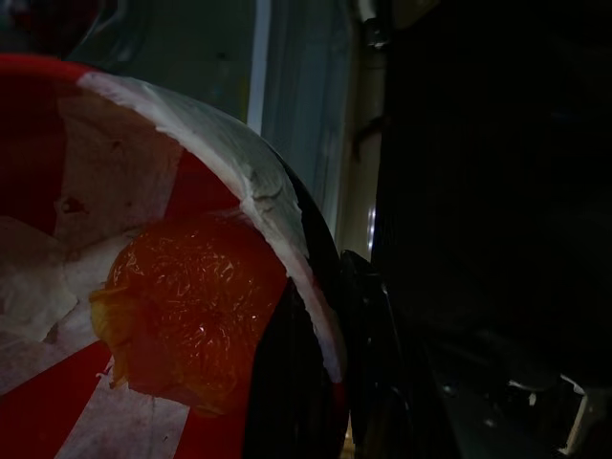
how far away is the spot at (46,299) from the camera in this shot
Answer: 14.3 centimeters.
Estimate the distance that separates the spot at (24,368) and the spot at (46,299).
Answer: 2.6 centimeters.
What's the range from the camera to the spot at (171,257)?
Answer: 12.0 centimeters.
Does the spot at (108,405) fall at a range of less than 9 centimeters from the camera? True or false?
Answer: False.
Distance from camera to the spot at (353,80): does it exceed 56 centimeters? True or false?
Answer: True.
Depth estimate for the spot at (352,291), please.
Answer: 7.3 centimeters.
